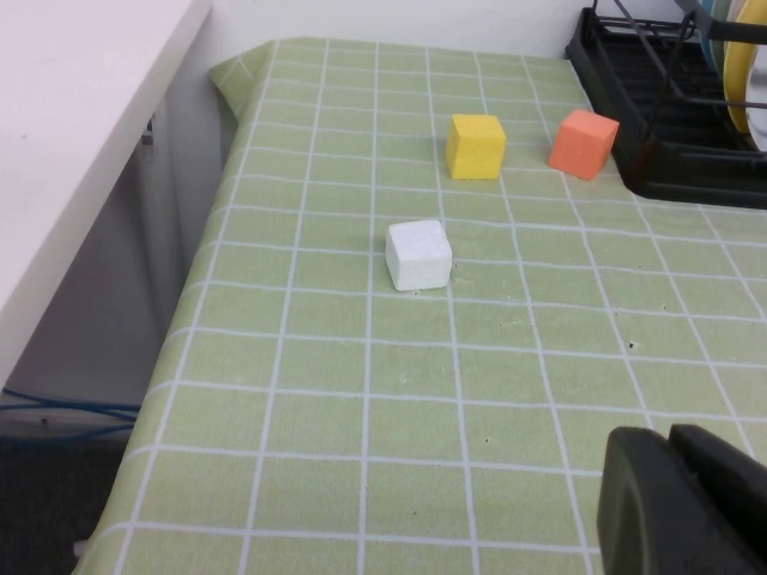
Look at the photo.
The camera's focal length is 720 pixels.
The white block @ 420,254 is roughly 4 centimeters across.
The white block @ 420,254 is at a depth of 44 centimeters.
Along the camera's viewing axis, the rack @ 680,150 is 55 centimeters out.
